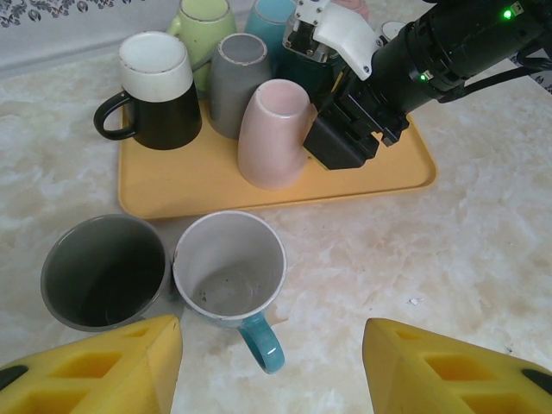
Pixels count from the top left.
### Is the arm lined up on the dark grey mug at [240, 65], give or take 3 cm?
No

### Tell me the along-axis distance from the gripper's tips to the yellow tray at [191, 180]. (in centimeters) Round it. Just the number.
29

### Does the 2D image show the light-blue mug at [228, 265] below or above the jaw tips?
Above

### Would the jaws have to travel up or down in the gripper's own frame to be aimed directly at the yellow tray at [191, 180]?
down

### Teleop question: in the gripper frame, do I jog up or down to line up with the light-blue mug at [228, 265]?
down

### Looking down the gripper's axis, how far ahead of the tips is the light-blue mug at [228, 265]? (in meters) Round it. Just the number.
0.20

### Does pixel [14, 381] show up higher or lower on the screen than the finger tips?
Lower

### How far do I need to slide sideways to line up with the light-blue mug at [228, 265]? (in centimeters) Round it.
4 to the left

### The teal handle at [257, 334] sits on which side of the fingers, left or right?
left

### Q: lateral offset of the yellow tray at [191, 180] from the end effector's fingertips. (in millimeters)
94 to the left

